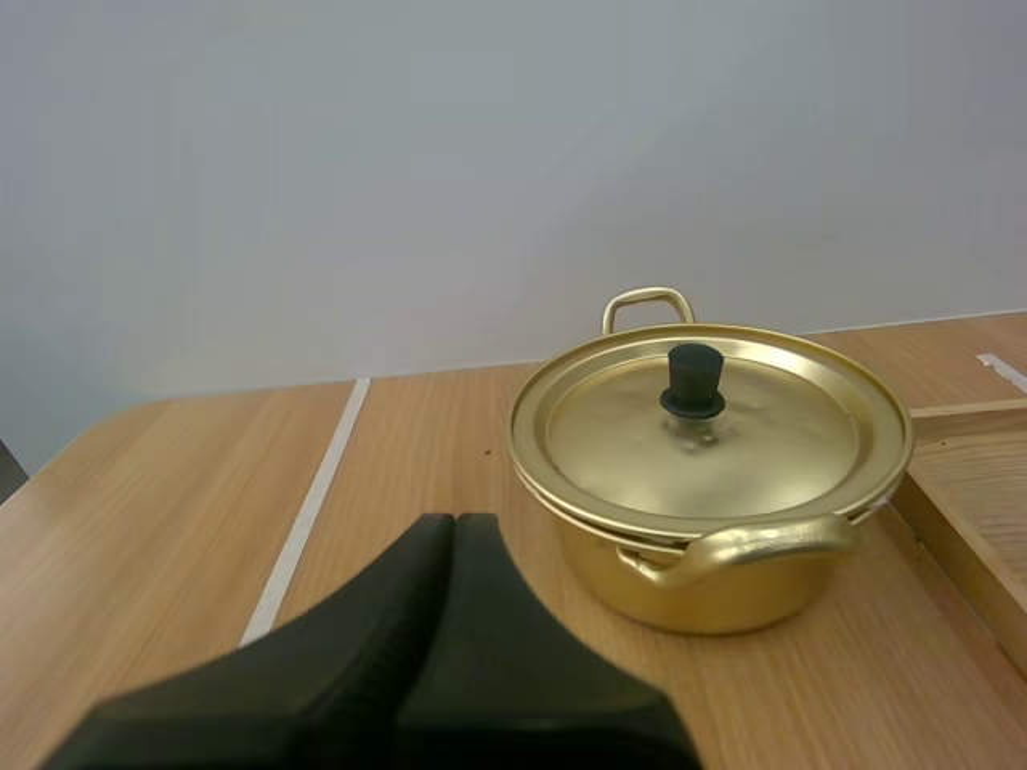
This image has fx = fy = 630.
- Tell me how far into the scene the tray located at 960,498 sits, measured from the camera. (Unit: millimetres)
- The camera is 301 millimetres from the tray located at 960,498.
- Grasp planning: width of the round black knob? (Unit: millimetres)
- My estimate is 21 millimetres.
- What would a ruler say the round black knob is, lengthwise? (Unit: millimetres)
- 32 millimetres.
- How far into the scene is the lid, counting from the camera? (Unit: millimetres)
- Roughly 262 millimetres from the viewpoint.
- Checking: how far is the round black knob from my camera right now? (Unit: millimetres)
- Approximately 262 millimetres.
